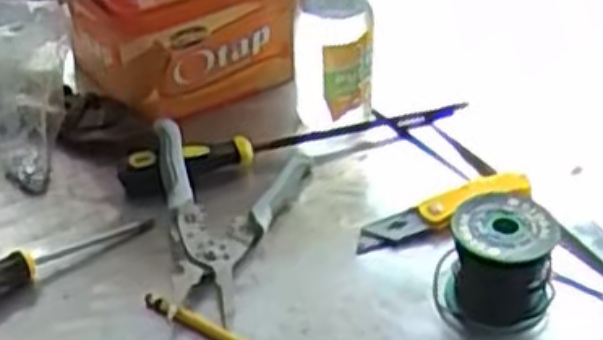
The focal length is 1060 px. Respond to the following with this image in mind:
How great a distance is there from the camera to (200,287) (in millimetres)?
758

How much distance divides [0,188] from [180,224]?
178 mm

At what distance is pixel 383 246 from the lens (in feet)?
2.614

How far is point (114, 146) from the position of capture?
89.7cm

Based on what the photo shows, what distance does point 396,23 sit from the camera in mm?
880

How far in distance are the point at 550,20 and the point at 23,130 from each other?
0.485m

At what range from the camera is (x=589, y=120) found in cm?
90.3

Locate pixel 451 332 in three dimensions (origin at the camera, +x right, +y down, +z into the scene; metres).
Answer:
(0.103, 0.111, 0.724)

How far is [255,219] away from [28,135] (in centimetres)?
21.7

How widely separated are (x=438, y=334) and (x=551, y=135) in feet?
0.817

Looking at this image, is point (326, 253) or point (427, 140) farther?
point (427, 140)

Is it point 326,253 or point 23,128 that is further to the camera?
point 23,128

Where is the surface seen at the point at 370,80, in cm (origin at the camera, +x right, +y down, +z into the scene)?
(5.8, -7.5, 89.1)

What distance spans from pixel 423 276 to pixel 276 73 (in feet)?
0.933

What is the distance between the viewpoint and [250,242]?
0.792 metres

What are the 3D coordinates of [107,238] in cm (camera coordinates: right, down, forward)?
(-15.0, 5.3, 81.3)

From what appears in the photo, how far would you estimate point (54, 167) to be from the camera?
893 mm

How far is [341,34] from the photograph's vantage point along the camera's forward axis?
874 millimetres

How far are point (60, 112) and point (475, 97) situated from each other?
0.362m

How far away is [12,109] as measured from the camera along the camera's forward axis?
902 mm
